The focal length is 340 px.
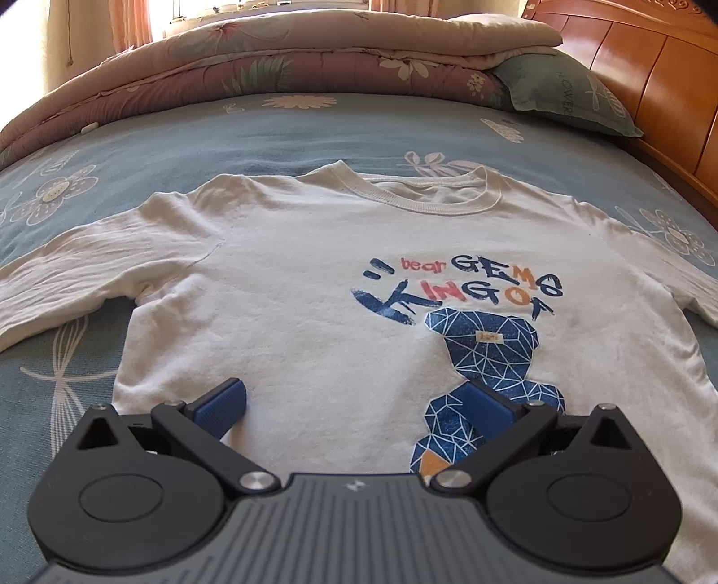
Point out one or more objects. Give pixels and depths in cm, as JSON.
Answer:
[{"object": "folded pink quilt", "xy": [291, 59], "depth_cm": 62.3}, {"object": "white long-sleeved shirt", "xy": [314, 279], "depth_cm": 20.7}]

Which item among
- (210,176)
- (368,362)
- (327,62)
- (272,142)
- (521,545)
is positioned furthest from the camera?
(327,62)

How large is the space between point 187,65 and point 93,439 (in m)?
0.887

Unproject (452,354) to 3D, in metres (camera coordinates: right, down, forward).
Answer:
(0.051, 0.027, 0.168)

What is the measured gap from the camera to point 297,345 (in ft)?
0.559

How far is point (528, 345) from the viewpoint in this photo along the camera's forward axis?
0.571ft

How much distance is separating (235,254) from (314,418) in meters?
0.133

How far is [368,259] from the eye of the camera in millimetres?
223

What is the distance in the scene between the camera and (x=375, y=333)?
0.178 meters

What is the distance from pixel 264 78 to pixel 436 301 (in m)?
0.735

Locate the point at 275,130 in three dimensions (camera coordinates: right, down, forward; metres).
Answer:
(-0.115, -0.247, 0.426)

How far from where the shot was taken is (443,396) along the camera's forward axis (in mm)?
151

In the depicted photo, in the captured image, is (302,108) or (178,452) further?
(302,108)

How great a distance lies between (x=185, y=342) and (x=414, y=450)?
12.9 centimetres

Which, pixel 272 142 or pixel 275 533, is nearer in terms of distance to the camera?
pixel 275 533

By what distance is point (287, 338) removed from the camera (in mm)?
174

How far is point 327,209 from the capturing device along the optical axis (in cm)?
26.8

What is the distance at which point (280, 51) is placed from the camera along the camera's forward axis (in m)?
0.617
